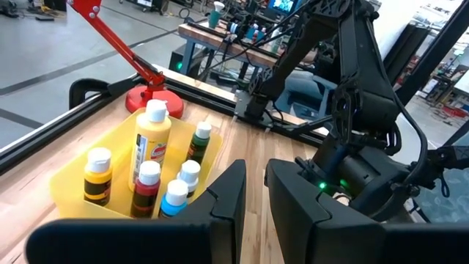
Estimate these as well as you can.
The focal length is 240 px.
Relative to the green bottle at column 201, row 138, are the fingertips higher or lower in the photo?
lower
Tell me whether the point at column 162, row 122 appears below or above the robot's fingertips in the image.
above
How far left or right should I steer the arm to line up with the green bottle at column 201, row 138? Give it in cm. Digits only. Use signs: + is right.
-7.8
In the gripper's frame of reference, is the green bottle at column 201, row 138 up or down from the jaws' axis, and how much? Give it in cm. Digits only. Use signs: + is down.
10.7
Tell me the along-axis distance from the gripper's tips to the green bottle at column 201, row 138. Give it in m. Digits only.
0.327
